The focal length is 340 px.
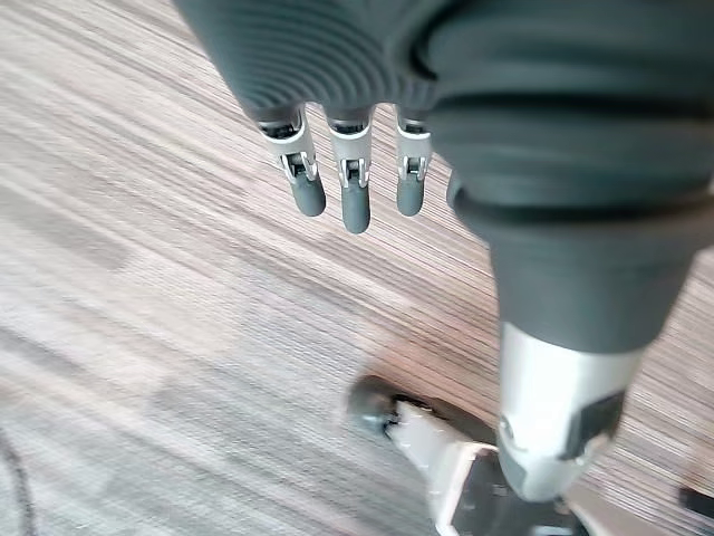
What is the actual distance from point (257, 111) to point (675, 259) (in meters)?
0.09

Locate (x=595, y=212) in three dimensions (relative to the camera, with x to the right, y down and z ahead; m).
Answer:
(0.036, -0.010, 0.052)

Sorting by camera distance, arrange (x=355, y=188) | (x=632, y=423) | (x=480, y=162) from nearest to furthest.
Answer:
(x=480, y=162), (x=355, y=188), (x=632, y=423)

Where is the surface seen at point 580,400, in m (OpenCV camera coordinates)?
(0.042, 0.024, 0.065)

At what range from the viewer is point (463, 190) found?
69mm

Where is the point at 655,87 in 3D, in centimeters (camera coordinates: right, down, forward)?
(3.9, -2.6, 4.5)

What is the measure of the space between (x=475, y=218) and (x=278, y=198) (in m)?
0.43

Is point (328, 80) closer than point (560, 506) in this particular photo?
Yes

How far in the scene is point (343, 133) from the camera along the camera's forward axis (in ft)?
0.38

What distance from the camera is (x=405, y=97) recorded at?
0.07 metres

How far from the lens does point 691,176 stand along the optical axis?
0.05 m

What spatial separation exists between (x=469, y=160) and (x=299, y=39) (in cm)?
3.8

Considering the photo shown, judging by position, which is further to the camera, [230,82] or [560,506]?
[560,506]

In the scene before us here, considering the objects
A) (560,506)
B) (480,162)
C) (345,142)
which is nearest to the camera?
(480,162)

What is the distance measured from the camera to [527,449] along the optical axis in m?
0.07

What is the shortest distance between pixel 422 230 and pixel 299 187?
0.33 metres

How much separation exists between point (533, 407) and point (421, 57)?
7.2 centimetres

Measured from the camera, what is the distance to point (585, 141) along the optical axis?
48 millimetres

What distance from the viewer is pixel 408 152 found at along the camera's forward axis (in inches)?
5.97

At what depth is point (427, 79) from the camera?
0.07 meters

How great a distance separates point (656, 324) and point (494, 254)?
0.095 feet

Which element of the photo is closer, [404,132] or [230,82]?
[230,82]

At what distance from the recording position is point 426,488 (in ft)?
1.28
